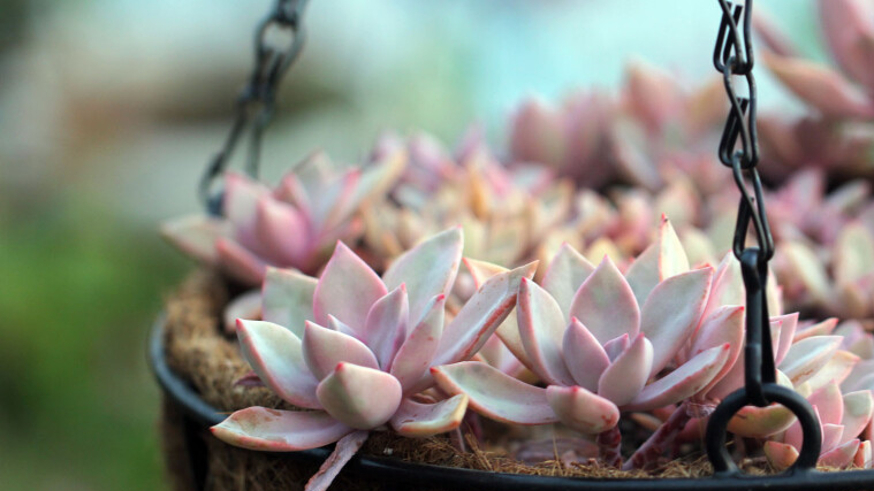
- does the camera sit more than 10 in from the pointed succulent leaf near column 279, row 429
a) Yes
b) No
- a
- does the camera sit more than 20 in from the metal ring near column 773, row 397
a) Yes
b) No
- b
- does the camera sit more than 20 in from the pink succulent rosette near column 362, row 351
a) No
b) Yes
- a
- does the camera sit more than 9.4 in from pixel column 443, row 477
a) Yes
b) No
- a
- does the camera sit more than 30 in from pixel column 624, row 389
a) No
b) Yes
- a
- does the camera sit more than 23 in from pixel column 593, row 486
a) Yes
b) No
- b
